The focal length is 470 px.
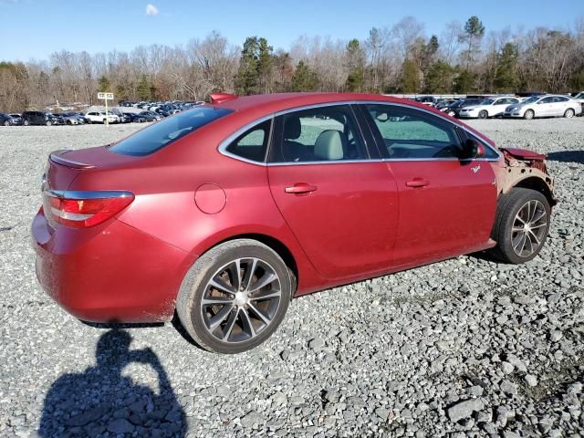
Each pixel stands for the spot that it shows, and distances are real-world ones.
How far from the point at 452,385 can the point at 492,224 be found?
77.3 inches

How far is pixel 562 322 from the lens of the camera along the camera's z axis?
11.5 ft

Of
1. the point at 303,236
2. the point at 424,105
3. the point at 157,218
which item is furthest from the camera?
the point at 424,105

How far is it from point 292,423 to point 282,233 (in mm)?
1164

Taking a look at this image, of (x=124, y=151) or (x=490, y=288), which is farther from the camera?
(x=490, y=288)

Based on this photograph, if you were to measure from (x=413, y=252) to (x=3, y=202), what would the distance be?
6572 mm

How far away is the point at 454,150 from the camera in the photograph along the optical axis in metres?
4.02

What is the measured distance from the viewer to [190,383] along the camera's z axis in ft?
9.30

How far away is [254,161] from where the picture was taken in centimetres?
308

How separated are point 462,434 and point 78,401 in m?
2.09

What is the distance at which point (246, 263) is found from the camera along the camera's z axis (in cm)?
304

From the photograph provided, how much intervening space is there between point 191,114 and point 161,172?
3.16 feet

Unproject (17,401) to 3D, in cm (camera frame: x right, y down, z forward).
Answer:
(-153, 102, 263)

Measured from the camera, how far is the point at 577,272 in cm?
443

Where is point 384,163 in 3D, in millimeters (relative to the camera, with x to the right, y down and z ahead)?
(696, -415, 3541)

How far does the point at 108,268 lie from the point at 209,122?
45.6 inches

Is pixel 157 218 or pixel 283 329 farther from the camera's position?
pixel 283 329

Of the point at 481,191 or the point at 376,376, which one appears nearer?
the point at 376,376

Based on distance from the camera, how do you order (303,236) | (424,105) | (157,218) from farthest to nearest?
1. (424,105)
2. (303,236)
3. (157,218)

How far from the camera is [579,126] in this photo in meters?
23.2

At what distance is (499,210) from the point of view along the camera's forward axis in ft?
14.2

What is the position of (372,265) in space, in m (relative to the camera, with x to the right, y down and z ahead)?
(0.62, 0.35, 3.62)

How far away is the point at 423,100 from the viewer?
177 ft
